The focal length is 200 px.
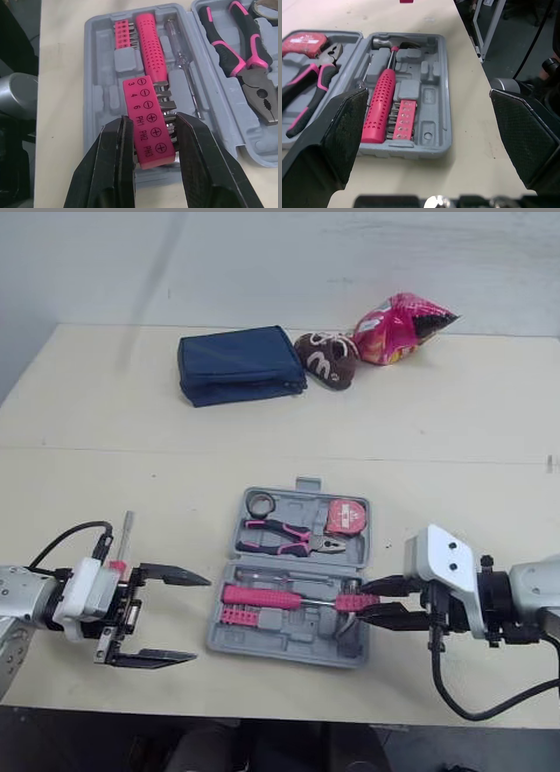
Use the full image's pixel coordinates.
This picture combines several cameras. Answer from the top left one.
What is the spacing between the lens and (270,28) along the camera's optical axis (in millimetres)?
219

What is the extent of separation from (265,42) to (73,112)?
8.54 inches

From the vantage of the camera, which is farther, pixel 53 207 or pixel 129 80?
pixel 53 207

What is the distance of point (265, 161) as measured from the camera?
15.6 cm

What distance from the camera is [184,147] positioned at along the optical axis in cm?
8.2

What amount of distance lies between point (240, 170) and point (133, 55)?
0.168m

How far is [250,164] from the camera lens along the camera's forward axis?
0.549 ft

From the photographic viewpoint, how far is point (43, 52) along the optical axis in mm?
255

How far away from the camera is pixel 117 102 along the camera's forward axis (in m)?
0.190

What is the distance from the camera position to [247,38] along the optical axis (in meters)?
0.208

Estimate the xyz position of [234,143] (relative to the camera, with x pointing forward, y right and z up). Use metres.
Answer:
(0.158, 0.076, -0.032)

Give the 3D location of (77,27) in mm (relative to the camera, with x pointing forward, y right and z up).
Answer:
(269, -84, 104)

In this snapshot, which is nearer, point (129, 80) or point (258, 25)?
point (129, 80)

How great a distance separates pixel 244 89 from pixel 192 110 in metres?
0.054

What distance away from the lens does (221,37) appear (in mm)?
219

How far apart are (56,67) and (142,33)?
0.111 metres

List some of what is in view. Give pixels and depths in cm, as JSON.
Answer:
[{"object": "pink bit holder", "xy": [143, 100], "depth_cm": 10.1}]

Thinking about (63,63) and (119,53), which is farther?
(63,63)
